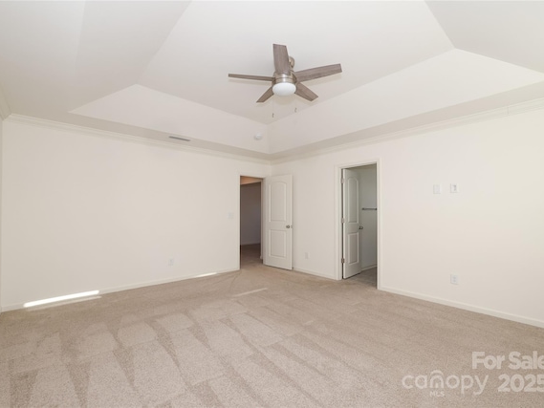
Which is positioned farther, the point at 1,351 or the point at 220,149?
the point at 220,149

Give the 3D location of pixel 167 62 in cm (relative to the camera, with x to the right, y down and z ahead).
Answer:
(-120, -162, 283)

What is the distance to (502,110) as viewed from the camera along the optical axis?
3.07m

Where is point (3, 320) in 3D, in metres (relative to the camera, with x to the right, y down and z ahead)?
(-3.08, 1.33, 2.77)

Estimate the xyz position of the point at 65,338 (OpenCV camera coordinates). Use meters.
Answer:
(-2.03, 1.32, 2.40)

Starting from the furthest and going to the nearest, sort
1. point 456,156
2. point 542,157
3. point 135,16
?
point 456,156 > point 542,157 > point 135,16

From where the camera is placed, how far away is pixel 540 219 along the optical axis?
287 cm

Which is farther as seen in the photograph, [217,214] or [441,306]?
[217,214]

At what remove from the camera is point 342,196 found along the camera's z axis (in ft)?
15.7

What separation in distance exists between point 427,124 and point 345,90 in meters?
1.27

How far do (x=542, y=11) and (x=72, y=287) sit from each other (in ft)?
18.5

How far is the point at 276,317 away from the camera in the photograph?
2.97m

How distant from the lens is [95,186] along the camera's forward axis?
3.71m

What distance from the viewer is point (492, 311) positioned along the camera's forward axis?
3128 mm

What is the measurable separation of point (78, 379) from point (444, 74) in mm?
4398

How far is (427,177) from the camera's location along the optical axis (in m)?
3.67

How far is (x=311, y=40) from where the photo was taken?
2528mm

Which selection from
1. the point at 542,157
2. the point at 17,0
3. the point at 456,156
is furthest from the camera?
the point at 456,156

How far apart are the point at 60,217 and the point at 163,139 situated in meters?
1.88

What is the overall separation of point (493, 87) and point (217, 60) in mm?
2938

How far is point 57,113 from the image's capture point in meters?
3.09

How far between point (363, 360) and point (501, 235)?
2.40 meters

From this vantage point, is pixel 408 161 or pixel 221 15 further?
pixel 408 161
